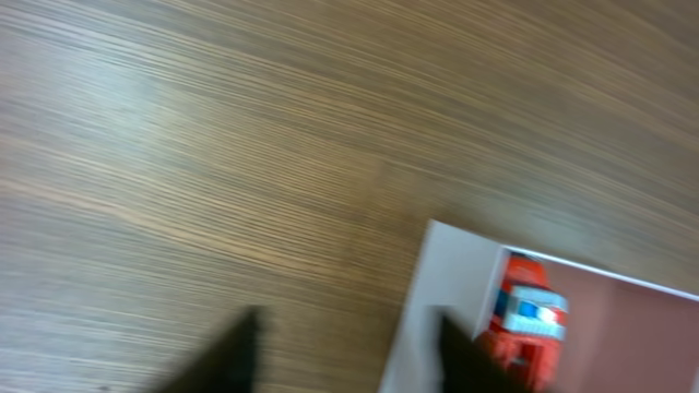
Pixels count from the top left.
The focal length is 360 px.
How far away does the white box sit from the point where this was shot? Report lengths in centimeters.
22.0 cm
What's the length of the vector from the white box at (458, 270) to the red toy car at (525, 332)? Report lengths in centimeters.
5.8 cm
